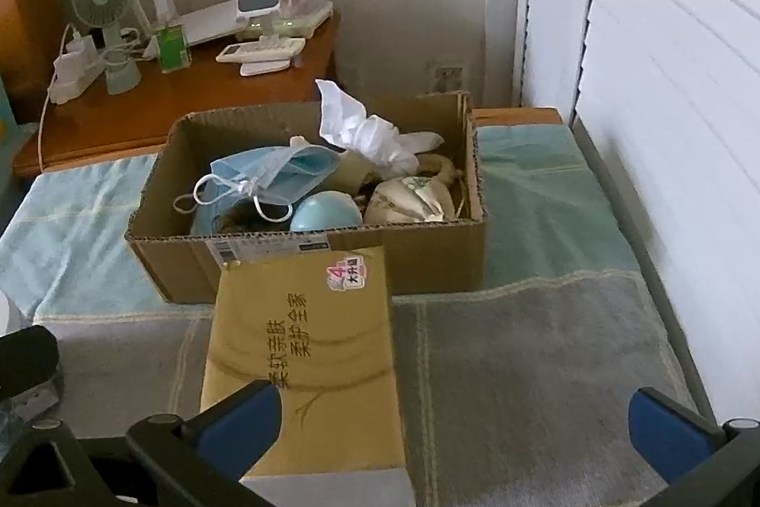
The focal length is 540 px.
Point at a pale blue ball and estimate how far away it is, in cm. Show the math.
Pixel: (328, 209)
Edges: (293, 214), (356, 206)
Apparent size = sqrt((356 - 293)^2 + (214 - 206)^2) = 64 px
Real size: about 4.0 cm
Distance = focal length * real size / apparent size = 540 * 4.0 / 64 = 33.8 cm
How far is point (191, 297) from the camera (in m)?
0.33
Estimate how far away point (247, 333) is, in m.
0.25
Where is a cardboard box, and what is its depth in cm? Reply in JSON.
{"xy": [429, 258], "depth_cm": 31.9}
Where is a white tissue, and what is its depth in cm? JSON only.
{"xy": [393, 150], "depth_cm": 36.0}
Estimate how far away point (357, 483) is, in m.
0.21
